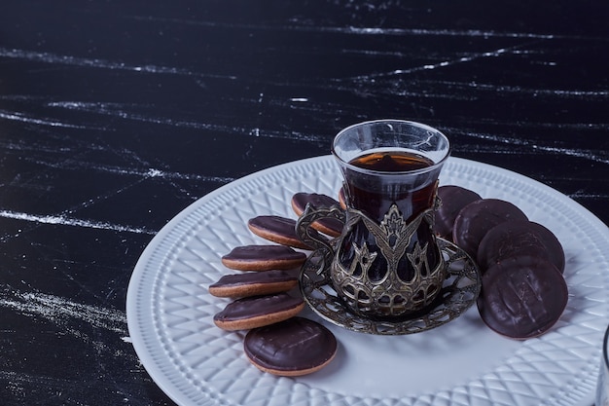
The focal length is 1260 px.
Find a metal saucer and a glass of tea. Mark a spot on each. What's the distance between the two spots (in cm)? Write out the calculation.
Metal saucer: pixel (412, 322), depth ≈ 62.3 cm
Glass of tea: pixel (386, 217), depth ≈ 61.1 cm
Offset in the image plane ≈ 5.4 cm
Depth offset = 62.3 − 61.1 = 1.2 cm
Straight-line distance = √(offset in the image plane² + depth offset²) = √(5.4² + 1.2²) = 5.5 cm
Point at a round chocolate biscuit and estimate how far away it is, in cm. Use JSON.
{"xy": [291, 347], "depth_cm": 60.2}
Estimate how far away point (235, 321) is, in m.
0.61
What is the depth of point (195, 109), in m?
0.89
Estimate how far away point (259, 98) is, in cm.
90.8
